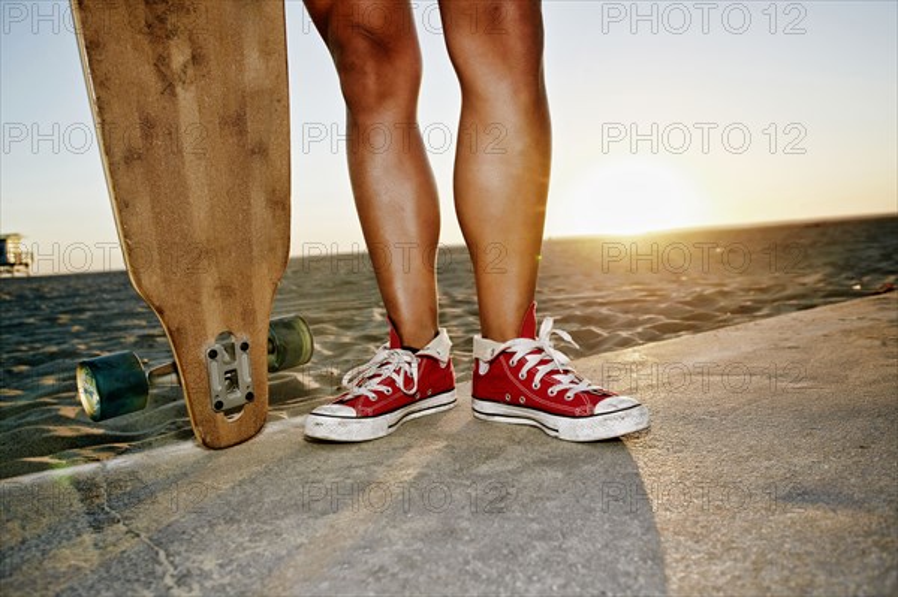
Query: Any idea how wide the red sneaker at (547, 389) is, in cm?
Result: Around 10.5 centimeters across.
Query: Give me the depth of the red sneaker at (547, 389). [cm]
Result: I'd estimate 71.9 centimeters.
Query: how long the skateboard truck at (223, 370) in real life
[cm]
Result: Around 26.9 centimeters, longest side.
